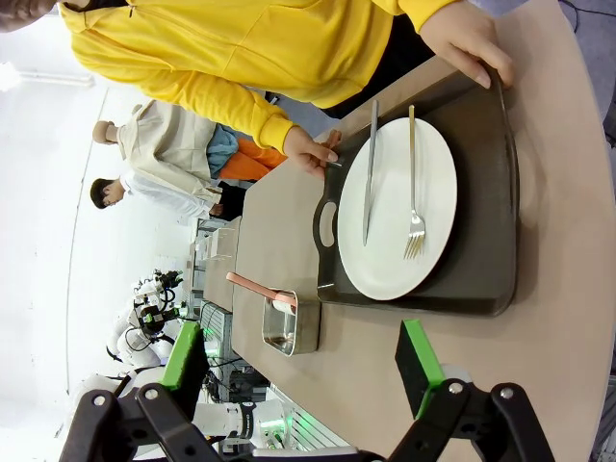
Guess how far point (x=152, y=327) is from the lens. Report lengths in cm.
102.4
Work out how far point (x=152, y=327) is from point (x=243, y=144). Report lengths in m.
1.436
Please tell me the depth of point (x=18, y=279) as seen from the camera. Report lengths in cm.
353.3
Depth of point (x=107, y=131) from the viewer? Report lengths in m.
1.805
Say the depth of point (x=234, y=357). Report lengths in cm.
211.2
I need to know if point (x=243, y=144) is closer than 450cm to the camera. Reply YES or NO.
YES
